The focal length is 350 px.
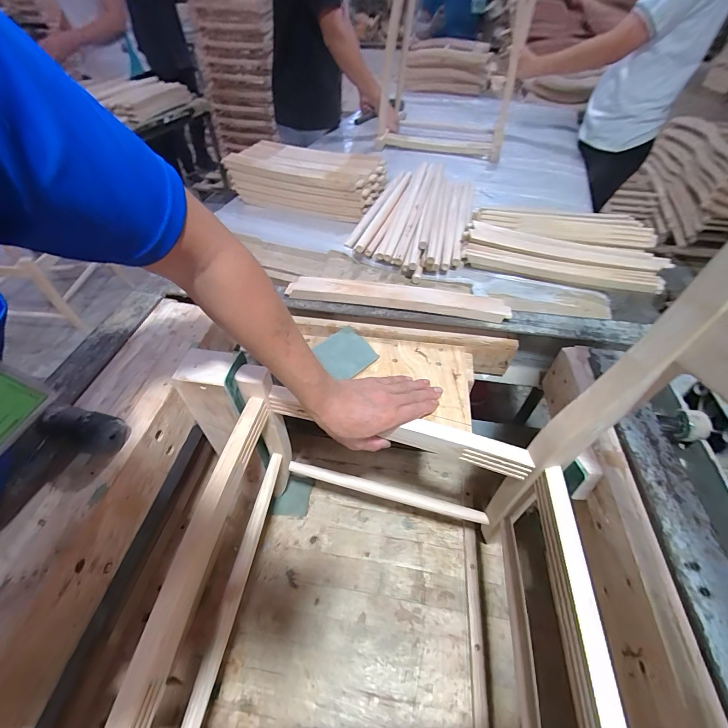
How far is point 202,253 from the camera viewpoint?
11.98 inches

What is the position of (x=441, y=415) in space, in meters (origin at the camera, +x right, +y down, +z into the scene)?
(0.114, 0.076, 0.517)

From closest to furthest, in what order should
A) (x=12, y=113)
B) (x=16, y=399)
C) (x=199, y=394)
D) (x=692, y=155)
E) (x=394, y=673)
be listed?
(x=12, y=113) → (x=16, y=399) → (x=199, y=394) → (x=394, y=673) → (x=692, y=155)

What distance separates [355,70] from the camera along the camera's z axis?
1.122m

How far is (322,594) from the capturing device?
70.2cm

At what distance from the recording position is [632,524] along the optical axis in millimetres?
388

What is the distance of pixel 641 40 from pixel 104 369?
1586mm

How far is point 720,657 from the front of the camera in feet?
0.993

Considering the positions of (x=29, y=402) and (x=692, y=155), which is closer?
(x=29, y=402)

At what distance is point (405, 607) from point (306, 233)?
88.4cm

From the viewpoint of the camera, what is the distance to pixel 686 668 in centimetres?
30.7

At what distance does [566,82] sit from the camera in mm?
1448

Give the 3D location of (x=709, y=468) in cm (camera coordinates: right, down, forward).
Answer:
(47.9, 14.5, 48.4)

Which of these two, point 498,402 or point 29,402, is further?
point 498,402

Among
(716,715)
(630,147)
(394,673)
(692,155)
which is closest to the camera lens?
(716,715)

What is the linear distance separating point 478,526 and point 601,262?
61.9 cm

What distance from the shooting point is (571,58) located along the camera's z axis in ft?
3.645

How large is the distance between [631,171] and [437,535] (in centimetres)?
143.0

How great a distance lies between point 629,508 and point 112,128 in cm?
59.3

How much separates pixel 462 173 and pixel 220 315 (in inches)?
44.26

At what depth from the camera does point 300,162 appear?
95.0cm

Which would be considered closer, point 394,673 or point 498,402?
point 394,673

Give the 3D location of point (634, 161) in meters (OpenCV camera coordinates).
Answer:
(0.957, -0.718, 1.234)
